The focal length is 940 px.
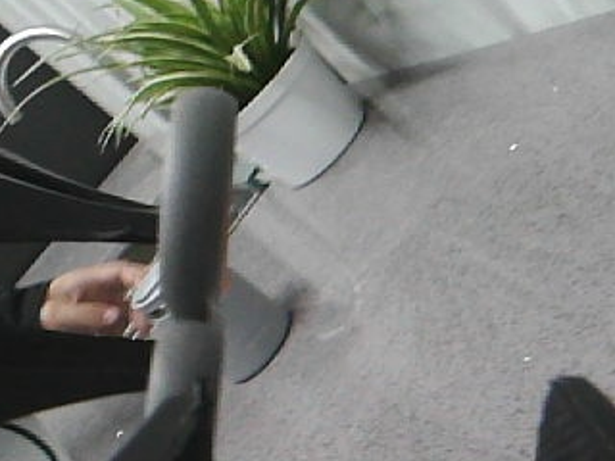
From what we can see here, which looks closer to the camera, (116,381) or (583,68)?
(116,381)

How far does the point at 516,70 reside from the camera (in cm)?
93.8

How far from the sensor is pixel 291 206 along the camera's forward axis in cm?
120.4

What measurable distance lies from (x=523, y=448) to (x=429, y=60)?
2.342 ft

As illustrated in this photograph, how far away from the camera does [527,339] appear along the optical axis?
61.5 centimetres

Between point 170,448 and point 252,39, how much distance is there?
105.7cm

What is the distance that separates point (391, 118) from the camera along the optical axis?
1.140m

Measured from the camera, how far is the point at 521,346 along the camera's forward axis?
0.612 metres

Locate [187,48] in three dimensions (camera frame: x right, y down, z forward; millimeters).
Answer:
(-143, -218, 1136)

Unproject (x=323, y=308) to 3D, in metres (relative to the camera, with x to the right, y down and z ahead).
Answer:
(0.016, 0.075, 0.905)

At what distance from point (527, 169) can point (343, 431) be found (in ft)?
0.859

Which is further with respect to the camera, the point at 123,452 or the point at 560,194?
the point at 560,194

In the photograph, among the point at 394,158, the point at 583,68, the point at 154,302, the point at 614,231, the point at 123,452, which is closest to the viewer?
the point at 123,452

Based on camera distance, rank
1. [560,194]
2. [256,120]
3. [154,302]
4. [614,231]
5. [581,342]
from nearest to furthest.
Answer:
[154,302] → [581,342] → [614,231] → [560,194] → [256,120]

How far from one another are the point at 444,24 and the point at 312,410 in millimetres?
509

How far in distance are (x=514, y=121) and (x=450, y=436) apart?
0.356 metres

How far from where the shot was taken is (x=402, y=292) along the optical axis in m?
0.798

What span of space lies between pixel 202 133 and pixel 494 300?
0.554m

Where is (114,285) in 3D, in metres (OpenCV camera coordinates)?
(-0.047, 0.013, 0.238)

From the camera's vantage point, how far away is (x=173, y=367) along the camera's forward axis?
14.4 centimetres

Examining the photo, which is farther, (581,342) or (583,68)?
(583,68)

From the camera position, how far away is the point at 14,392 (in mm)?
235

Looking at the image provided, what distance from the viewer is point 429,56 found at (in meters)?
1.168
